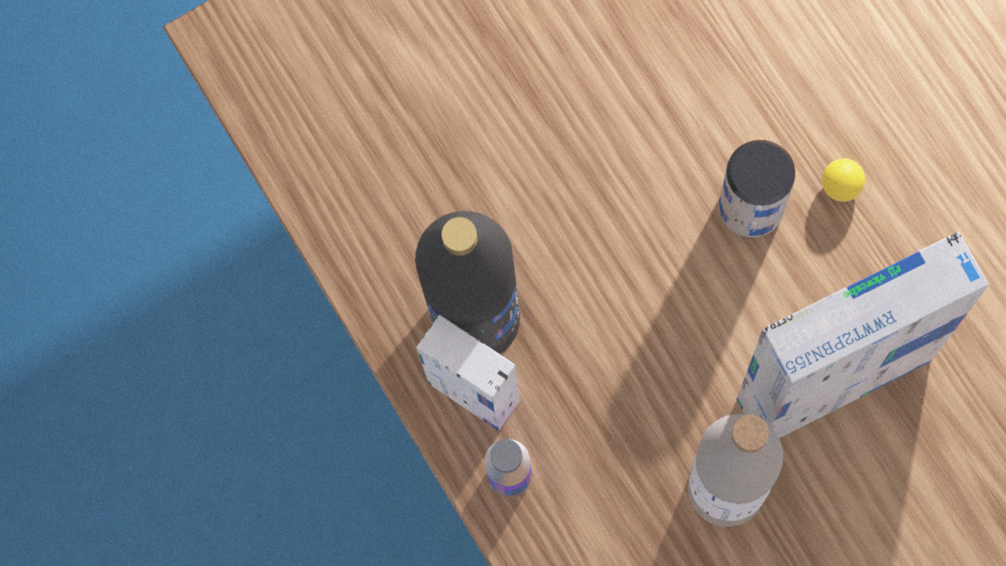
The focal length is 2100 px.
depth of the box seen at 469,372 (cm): 192
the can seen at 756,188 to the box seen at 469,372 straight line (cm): 33
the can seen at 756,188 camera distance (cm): 200
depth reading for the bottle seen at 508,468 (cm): 194
